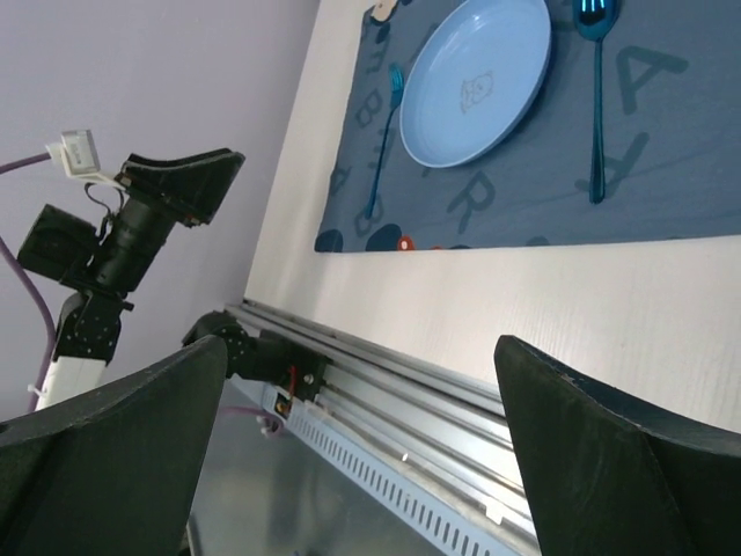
Say whether the arm needs to shift left or right to align with the light blue plate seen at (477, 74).
right
Relative to my fingertips, how far to the side is the shiny blue spoon seen at (595, 16)?
right 199 millimeters
What's the distance from my viewpoint to the shiny blue spoon seen at (595, 16)?
387 millimeters
